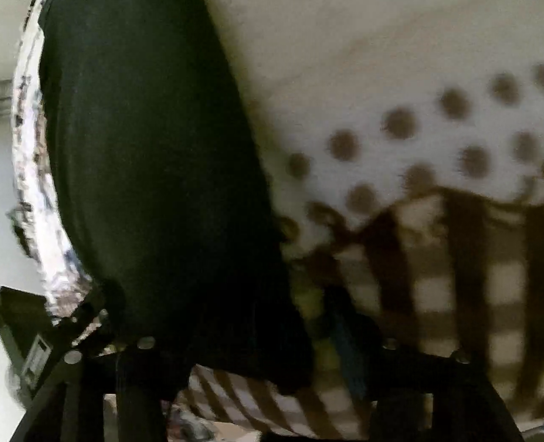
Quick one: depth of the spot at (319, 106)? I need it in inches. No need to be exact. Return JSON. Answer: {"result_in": 3}
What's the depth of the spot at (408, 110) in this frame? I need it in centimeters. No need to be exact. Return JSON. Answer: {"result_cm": 7}
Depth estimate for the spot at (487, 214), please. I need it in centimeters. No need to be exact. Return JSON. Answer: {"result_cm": 6}
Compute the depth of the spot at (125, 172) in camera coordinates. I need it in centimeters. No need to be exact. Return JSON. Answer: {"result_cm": 12}
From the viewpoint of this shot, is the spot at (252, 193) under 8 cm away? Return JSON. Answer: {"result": false}
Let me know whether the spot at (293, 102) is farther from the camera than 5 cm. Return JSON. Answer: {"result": true}
